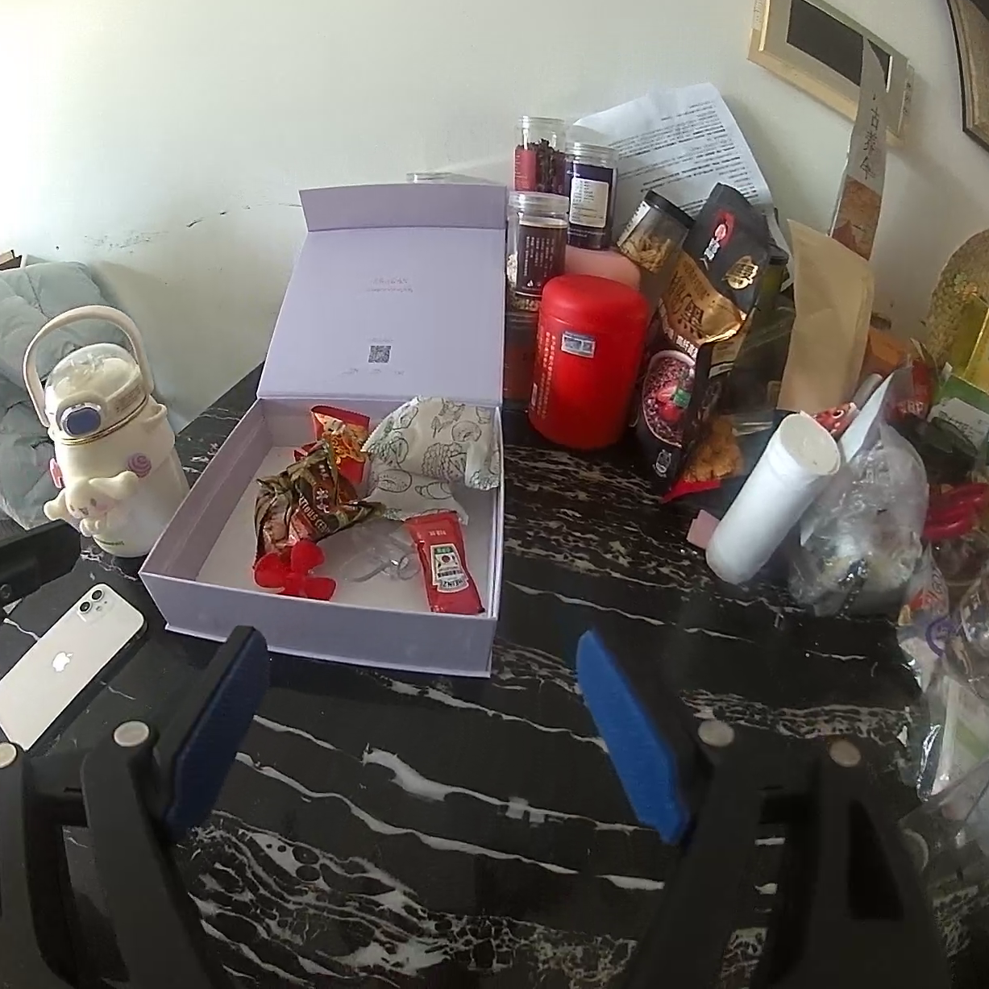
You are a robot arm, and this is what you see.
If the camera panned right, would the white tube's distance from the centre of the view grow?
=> no
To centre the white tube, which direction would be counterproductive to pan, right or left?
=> left
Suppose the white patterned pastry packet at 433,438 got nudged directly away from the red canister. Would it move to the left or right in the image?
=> left
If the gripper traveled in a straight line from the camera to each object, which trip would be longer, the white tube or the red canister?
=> the red canister
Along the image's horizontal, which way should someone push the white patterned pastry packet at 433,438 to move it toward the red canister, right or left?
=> right
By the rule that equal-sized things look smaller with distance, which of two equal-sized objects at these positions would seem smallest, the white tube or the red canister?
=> the red canister
